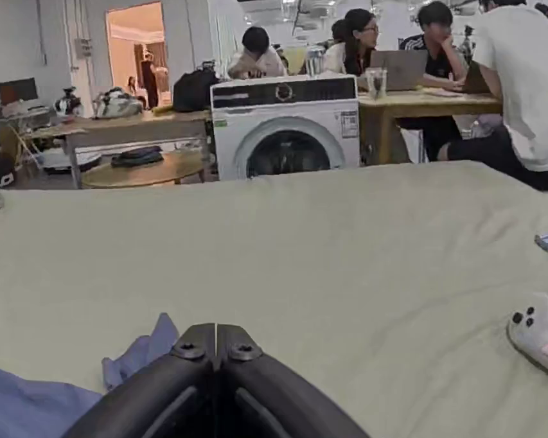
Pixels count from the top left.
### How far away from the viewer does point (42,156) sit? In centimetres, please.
roughly 362.4 cm

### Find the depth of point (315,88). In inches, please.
roughly 53.3 in

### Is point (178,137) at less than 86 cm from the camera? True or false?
false

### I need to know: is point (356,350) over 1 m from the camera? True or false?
false

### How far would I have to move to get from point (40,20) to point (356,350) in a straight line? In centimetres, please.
roughly 695.0 cm

